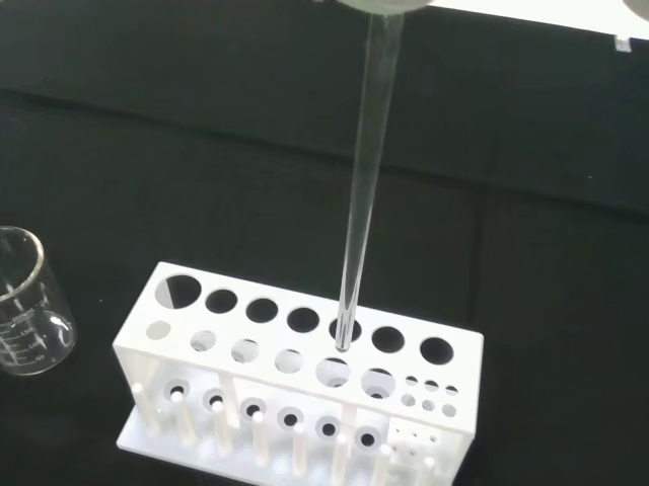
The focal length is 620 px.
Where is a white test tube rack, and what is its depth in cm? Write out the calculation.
Pixel: (305, 385)
Endpoints: (114, 351), (474, 433)
Span in the image = sqrt((474 - 114)^2 + (433 - 351)^2) = 369 px
Real span: about 23.2 cm
Depth = focal length * real span / span in the image = 620 * 23.2 / 369 = 39.0 cm
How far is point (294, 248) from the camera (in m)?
0.574
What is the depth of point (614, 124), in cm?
71.8
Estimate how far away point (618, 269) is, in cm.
57.3
